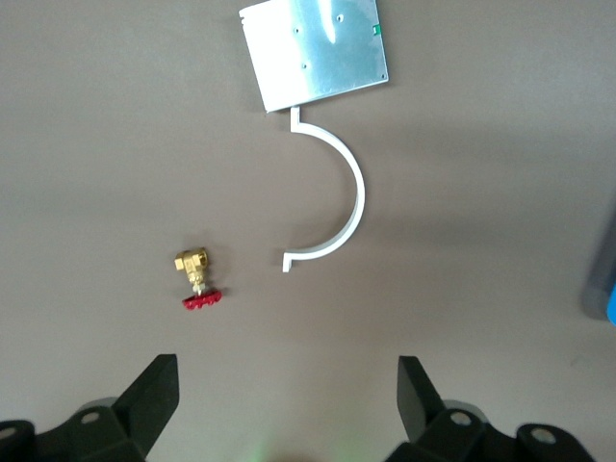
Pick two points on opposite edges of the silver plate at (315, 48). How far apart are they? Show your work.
Real size ≈ 12.9 cm
Edge pixels: (252, 60), (379, 27)
Size in pixels = √((379 − 252)² + (60 − 27)²) = 131 px
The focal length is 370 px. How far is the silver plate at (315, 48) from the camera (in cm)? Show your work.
Depth = focal length × real size ÷ size in pixels = 370 × 12.9 ÷ 131 = 36.4 cm
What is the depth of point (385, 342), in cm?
53.0
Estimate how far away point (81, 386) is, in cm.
58.7
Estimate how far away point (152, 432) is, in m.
0.13
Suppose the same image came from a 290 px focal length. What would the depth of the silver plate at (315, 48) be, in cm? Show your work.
Depth = focal length × real size ÷ size in pixels = 290 × 12.9 ÷ 131 = 28.6 cm
